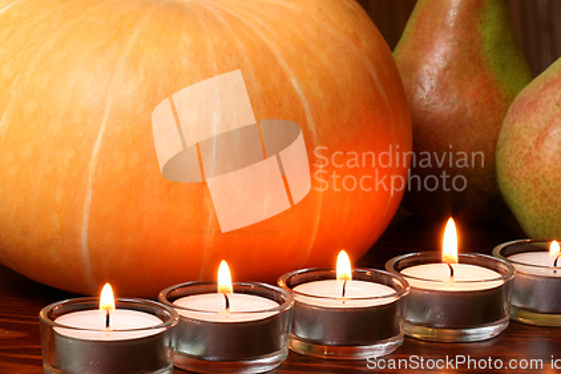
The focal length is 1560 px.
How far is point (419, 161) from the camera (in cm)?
73.6
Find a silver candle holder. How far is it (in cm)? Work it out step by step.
Location: (230, 329)
Edge pixels: (176, 328), (289, 332)
Size in pixels = sqrt((289 - 176)^2 + (332 - 328)^2) = 113 px
Actual size ≈ 3.8 cm
Depth = focal length * actual size / size in pixels = 1560 * 3.8 / 113 = 52.5 cm
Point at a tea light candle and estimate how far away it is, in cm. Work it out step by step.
Location: (107, 336)
Edge pixels: (41, 336), (169, 336)
Size in pixels = 169 - 41 = 128 px
Actual size ≈ 4.2 cm
Depth = focal length * actual size / size in pixels = 1560 * 4.2 / 128 = 51.2 cm
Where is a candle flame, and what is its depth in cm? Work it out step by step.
Location: (449, 242)
Edge pixels: (449, 262), (451, 217)
Size in pixels = sqrt((451 - 449)^2 + (262 - 217)^2) = 45 px
Actual size ≈ 1.8 cm
Depth = focal length * actual size / size in pixels = 1560 * 1.8 / 45 = 62.4 cm
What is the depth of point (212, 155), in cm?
58.6
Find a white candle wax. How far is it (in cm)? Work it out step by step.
Location: (117, 325)
Edge pixels: (56, 328), (162, 322)
Size in pixels = sqrt((162 - 56)^2 + (328 - 322)^2) = 106 px
Actual size ≈ 3.6 cm
Depth = focal length * actual size / size in pixels = 1560 * 3.6 / 106 = 53.0 cm
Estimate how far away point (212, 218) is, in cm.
59.0
